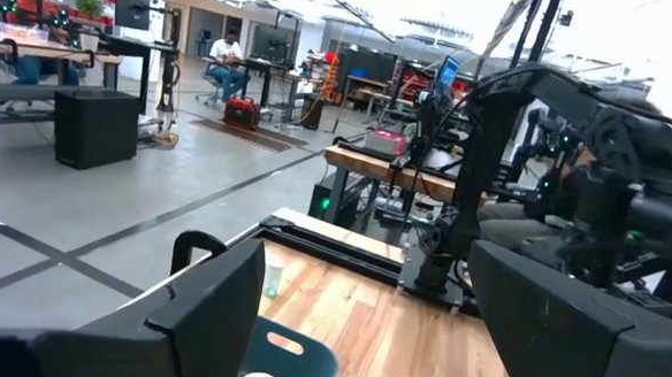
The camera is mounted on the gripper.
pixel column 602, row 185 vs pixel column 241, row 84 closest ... pixel column 602, row 185
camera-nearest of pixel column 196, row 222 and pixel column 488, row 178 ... pixel column 488, row 178
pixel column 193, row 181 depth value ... 3.39 m
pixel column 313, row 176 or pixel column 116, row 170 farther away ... pixel column 313, row 176
